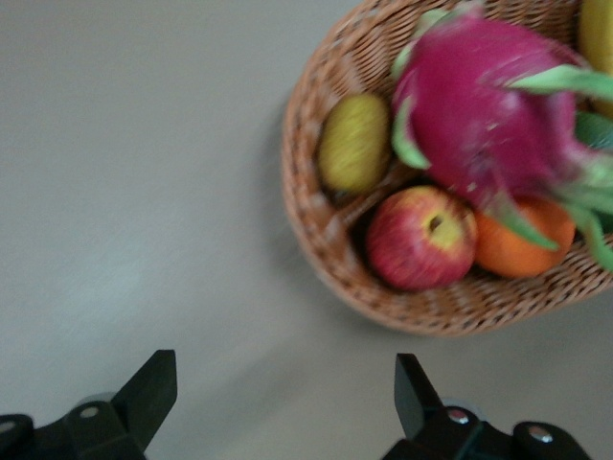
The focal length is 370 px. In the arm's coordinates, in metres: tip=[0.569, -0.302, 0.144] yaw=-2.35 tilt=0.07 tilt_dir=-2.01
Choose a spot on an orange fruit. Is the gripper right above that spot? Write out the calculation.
Orange fruit: at (505, 254)
Where the gripper would land: (285, 296)
Offset right in the picture ~ 0.149 m
Offset up in the picture ~ 0.040 m
Picture right, in the arm's axes = (cos(yaw), sin(yaw)) = (cos(-2.35), sin(-2.35)) = (-0.703, -0.711)
Picture up, in the arm's axes = (-sin(yaw), cos(yaw)) = (0.711, -0.703)
Move = offset right * picture right + offset up * picture up = 0.149 * (-0.703, -0.711) + 0.040 * (0.711, -0.703) = (-0.076, -0.134) m
Goal = tip + move = (0.569, -0.302) + (-0.076, -0.134) = (0.493, -0.436) m
Distance to move = sqrt((-0.076)**2 + (-0.134)**2) = 0.154 m
Lined up (within 0.02 m)? 0.154 >= 0.02, so no
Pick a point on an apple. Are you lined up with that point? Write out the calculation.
Apple: at (422, 230)
Where the gripper would land: (285, 296)
Offset right in the picture ~ 0.088 m
Offset up in the picture ~ 0.059 m
Picture right, in the arm's axes = (cos(yaw), sin(yaw)) = (cos(-2.35), sin(-2.35)) = (-0.703, -0.711)
Picture up, in the arm's axes = (-sin(yaw), cos(yaw)) = (0.711, -0.703)
Move = offset right * picture right + offset up * picture up = 0.088 * (-0.703, -0.711) + 0.059 * (0.711, -0.703) = (-0.020, -0.104) m
Goal = tip + move = (0.569, -0.302) + (-0.020, -0.104) = (0.549, -0.406) m
Distance to move = sqrt((-0.020)**2 + (-0.104)**2) = 0.106 m
Lined up (within 0.02 m)? 0.106 >= 0.02, so no
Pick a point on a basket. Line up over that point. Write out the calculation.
Basket: at (351, 61)
Where the gripper would land: (285, 296)
Offset right in the picture ~ 0.049 m
Offset up in the picture ~ 0.172 m
Picture right, in the arm's axes = (cos(yaw), sin(yaw)) = (cos(-2.35), sin(-2.35)) = (-0.703, -0.711)
Picture up, in the arm's axes = (-sin(yaw), cos(yaw)) = (0.711, -0.703)
Move = offset right * picture right + offset up * picture up = 0.049 * (-0.703, -0.711) + 0.172 * (0.711, -0.703) = (0.088, -0.156) m
Goal = tip + move = (0.569, -0.302) + (0.088, -0.156) = (0.657, -0.458) m
Distance to move = sqrt(0.088**2 + (-0.156)**2) = 0.179 m
Already lined up (within 0.02 m)? 0.179 >= 0.02, so no
